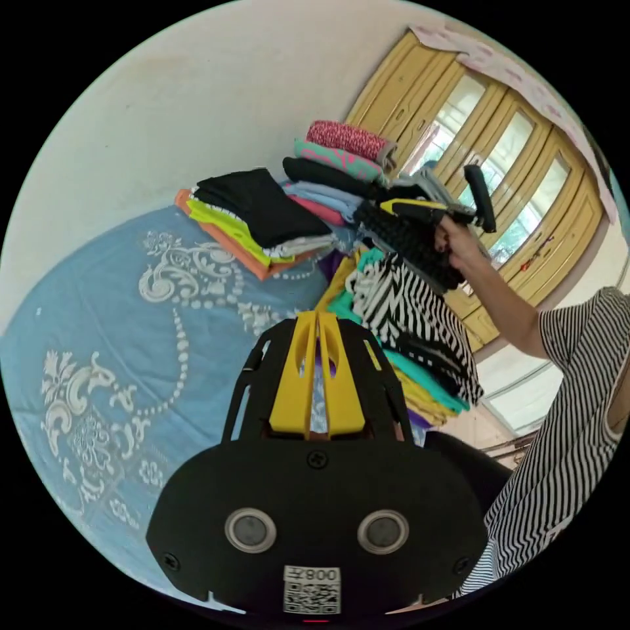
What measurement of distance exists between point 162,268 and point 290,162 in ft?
2.326

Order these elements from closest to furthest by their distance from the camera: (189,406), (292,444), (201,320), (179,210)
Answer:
(292,444), (189,406), (201,320), (179,210)

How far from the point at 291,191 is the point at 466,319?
1.449 m

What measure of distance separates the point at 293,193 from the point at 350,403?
0.895m

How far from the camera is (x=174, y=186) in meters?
0.395

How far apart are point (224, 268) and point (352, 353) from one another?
391 mm

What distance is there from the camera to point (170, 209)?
0.414 m

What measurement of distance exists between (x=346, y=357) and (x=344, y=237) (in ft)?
2.232

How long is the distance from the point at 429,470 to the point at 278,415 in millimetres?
57

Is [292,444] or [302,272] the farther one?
[302,272]

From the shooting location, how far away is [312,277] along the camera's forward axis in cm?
46.8

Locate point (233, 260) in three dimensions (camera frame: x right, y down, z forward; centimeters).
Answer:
(-20.2, -14.8, 40.4)

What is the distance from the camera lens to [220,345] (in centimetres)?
28.5

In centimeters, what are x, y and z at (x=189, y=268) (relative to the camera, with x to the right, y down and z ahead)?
(-28.0, -11.6, 33.8)

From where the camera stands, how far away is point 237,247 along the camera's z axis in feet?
1.246

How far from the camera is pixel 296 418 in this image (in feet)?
0.211

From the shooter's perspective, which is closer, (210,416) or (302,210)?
(210,416)

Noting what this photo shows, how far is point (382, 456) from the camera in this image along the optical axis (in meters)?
0.047

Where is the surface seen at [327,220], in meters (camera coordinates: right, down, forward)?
(0.041, -0.424, 0.705)

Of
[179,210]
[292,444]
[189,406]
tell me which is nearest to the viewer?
[292,444]

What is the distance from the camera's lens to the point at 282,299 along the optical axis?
39.0 centimetres

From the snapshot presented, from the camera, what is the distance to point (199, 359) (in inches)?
10.11

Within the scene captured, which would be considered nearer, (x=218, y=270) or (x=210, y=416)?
(x=210, y=416)
